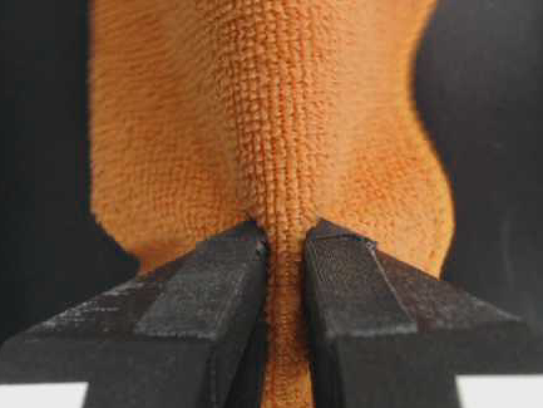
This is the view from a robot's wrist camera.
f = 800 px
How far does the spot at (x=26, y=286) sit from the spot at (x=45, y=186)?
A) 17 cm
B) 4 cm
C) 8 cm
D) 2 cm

B)

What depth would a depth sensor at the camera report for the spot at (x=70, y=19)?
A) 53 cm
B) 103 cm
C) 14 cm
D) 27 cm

D)

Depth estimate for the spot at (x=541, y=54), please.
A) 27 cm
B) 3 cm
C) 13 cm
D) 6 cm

A)

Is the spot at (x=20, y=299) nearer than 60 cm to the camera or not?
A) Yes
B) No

A)

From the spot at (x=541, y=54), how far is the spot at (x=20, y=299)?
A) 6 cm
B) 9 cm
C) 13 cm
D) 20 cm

D)

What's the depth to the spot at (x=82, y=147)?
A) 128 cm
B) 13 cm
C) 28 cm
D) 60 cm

C)

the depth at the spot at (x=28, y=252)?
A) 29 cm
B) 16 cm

A)

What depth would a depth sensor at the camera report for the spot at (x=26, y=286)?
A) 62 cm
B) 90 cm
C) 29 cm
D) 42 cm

C)

